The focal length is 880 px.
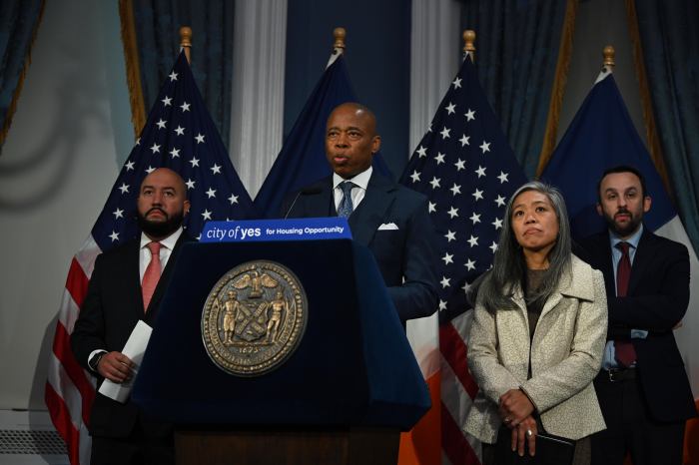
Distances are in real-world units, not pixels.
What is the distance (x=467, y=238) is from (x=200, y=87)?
1.68 metres

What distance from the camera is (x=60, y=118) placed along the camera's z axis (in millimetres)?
4816

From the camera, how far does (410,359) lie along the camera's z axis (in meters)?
1.91

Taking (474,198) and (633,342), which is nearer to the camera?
(633,342)

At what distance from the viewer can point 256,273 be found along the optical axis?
179 cm

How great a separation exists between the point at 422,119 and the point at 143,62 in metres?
1.62

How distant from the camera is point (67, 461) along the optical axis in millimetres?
4418

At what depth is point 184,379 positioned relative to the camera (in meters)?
1.77

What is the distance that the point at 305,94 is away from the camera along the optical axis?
206 inches

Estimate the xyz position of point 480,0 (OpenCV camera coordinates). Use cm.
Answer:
(79, -139, 528)

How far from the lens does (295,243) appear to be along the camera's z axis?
70.9 inches

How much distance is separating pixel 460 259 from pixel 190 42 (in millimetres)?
1831

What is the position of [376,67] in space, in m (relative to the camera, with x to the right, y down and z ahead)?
(0.17, -1.01, 5.39)

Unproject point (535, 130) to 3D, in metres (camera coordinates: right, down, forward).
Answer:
(1.04, -0.57, 4.90)

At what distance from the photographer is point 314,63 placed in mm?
5266

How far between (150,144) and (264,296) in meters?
2.82

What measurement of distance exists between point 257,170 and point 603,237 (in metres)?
1.96

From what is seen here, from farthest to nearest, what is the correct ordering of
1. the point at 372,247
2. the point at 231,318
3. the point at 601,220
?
the point at 601,220 > the point at 372,247 > the point at 231,318

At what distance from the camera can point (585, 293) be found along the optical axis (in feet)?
8.87

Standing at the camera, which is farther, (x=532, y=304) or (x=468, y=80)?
(x=468, y=80)

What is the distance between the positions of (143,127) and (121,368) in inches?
74.4

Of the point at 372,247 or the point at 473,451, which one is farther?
the point at 473,451

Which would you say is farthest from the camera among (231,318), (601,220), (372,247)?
(601,220)
